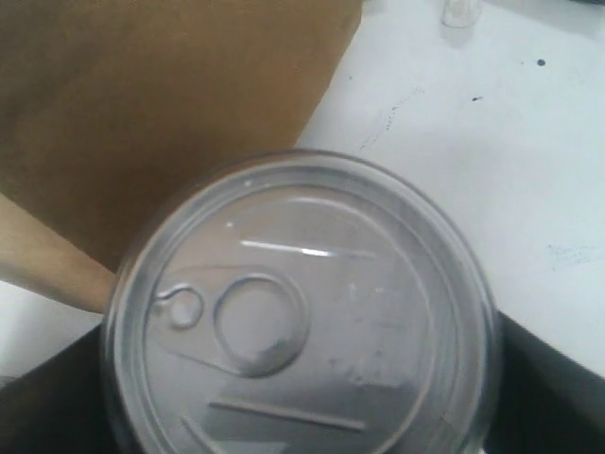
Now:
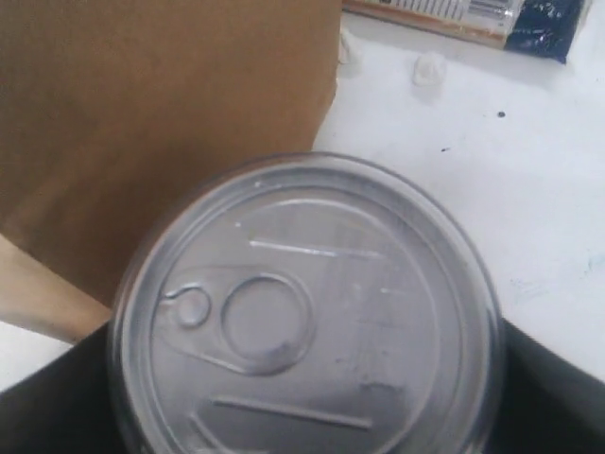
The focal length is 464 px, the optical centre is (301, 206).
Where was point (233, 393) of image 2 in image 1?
moved
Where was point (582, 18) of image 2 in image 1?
out of view
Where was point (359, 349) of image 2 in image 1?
moved
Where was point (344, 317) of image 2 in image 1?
moved
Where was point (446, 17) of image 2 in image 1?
out of view
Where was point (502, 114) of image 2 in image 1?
[542, 63]
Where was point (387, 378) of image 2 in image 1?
moved
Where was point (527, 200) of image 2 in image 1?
[568, 159]
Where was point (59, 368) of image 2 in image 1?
on the gripper
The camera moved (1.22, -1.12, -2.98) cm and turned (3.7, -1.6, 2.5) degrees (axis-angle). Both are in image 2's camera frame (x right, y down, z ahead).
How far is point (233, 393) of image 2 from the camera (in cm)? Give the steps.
Match in image 1: it moved, so can't triangulate
Depth by eye: about 7.2 cm
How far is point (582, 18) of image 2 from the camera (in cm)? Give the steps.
Match in image 1: out of view, so can't triangulate
Depth by eye: about 29.9 cm
